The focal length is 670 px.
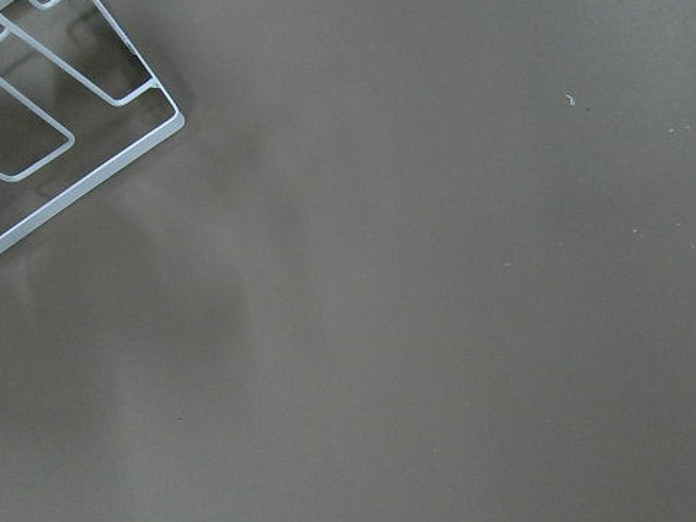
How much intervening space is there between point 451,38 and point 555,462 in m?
0.25

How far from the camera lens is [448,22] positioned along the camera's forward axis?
397mm

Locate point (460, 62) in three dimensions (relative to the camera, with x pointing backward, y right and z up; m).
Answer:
(-0.393, 0.066, 0.116)

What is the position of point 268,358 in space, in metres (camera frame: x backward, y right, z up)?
(-0.372, -0.044, -0.054)

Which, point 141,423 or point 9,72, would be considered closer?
point 141,423

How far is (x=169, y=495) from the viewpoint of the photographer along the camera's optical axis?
36.3 cm

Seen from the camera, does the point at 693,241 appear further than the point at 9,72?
No

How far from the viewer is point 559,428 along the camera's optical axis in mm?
357

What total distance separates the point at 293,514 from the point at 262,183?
0.18 m

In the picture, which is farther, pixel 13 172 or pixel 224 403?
pixel 13 172

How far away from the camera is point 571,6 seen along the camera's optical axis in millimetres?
395

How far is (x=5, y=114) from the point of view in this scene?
40.1 centimetres

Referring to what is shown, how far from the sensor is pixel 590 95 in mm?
386

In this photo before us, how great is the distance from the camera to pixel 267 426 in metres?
0.37

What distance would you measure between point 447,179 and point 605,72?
113mm

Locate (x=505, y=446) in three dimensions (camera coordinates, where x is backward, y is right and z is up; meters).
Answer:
(-0.357, 0.085, -0.100)

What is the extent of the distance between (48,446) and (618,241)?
33.5 centimetres

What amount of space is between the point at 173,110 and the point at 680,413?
33.1 cm

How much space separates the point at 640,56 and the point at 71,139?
33.0cm

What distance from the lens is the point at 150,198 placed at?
39.0 centimetres

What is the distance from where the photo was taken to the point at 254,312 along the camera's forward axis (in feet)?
1.23
